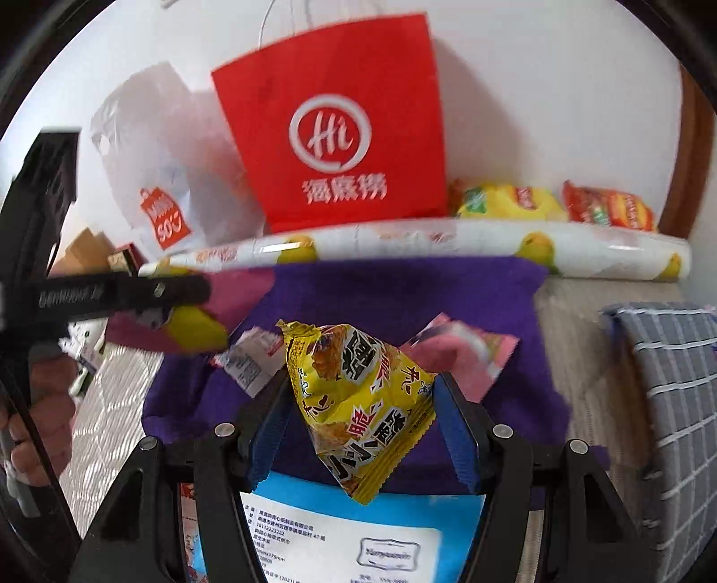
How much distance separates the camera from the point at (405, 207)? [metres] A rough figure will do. The camera is 0.29 metres from the point at (405, 207).
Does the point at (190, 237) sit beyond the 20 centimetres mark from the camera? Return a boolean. True
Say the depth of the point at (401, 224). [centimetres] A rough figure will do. 26 centimetres.
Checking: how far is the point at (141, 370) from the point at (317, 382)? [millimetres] Around 339 millimetres.
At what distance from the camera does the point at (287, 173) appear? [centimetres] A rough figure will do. Depth: 28 centimetres.
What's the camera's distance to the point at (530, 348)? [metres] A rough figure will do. Roughly 0.18 metres.
